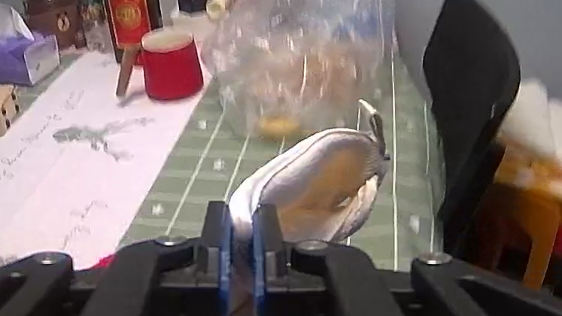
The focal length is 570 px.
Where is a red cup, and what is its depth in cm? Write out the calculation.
Location: (170, 53)
Opposite edges: (167, 28), (175, 100)
Apparent span = sqrt((175 - 167)^2 + (100 - 28)^2) = 72 px
Actual span ≈ 11.5 cm
Distance from the camera = focal length * actual span / apparent span = 570 * 11.5 / 72 = 91.0 cm
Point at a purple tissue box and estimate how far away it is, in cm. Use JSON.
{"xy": [16, 60], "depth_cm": 96.1}
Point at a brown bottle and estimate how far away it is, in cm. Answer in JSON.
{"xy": [132, 2], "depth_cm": 96.0}
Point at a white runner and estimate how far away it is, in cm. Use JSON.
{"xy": [65, 182], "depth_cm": 71.5}
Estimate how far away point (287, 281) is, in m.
0.096
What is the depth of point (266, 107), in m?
0.734
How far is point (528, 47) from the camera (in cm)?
103.3
